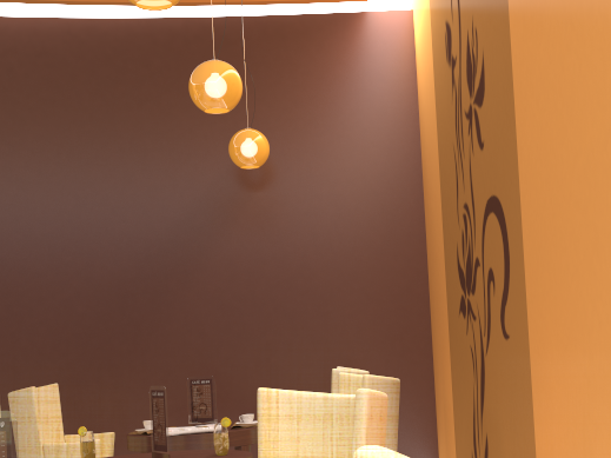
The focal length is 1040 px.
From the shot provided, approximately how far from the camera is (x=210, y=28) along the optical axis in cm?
842

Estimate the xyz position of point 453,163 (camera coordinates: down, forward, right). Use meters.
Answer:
(-0.36, 5.78, 0.82)

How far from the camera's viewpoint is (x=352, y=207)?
8248mm

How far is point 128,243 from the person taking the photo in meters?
8.19

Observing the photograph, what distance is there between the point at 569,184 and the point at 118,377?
19.1ft

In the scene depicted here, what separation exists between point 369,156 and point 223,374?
6.76 ft

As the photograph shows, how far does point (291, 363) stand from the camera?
811cm

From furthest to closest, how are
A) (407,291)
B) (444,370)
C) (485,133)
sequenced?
1. (407,291)
2. (444,370)
3. (485,133)

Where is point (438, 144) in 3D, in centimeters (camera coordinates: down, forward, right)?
(-54, 669, 85)

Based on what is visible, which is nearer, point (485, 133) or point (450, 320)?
point (485, 133)

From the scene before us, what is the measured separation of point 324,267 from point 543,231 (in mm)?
5071

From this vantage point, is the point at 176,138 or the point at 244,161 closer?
the point at 244,161

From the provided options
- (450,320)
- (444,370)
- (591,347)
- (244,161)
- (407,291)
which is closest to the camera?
(591,347)

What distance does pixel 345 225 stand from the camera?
8228 millimetres

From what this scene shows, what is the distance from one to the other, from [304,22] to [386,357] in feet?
8.93

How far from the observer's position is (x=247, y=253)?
8.21 metres

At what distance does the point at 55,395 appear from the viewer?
22.7ft

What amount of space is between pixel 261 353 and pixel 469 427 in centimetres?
279

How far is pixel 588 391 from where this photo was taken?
2627 millimetres

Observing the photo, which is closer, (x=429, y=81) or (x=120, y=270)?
(x=429, y=81)

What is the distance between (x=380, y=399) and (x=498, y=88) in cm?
152

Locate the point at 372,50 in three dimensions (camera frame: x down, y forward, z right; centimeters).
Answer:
(-141, 839, 54)

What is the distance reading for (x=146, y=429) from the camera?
6.58m
